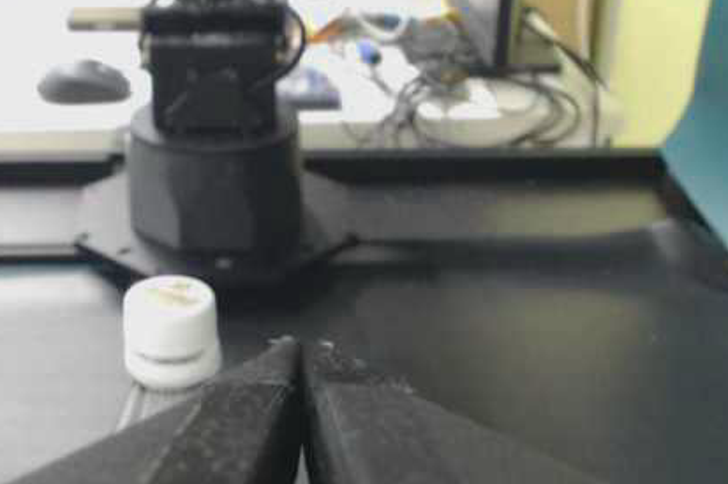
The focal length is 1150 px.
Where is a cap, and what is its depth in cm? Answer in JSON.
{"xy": [171, 322], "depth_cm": 37.8}
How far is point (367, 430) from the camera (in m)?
0.112
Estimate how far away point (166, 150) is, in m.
0.701
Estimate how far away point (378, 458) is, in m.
0.104
